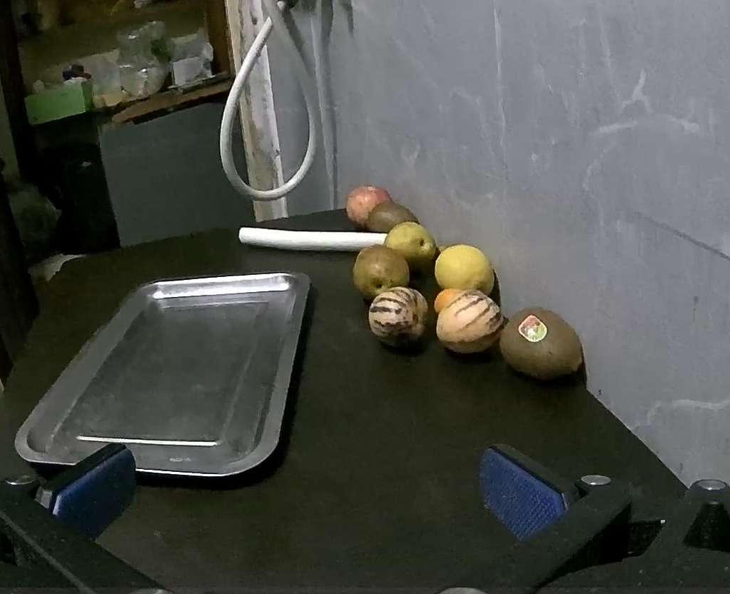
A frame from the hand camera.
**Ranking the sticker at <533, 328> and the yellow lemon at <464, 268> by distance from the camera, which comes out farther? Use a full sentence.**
Between the yellow lemon at <464, 268> and the sticker at <533, 328>, the one that lies farther from the camera is the yellow lemon.

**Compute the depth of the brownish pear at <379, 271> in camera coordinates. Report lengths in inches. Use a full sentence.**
The camera sees the brownish pear at <379, 271> at a depth of 20.3 in.

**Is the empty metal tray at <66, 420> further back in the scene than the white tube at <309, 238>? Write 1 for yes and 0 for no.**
0

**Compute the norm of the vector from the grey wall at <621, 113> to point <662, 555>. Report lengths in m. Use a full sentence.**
The estimated distance from point <662, 555> to the grey wall at <621, 113> is 0.318 m.

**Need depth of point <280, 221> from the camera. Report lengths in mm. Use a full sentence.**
From the viewpoint of this photo, point <280, 221> is 788 mm away.

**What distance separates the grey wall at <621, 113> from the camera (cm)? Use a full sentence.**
Seen from the camera, the grey wall at <621, 113> lies at a depth of 30.9 cm.

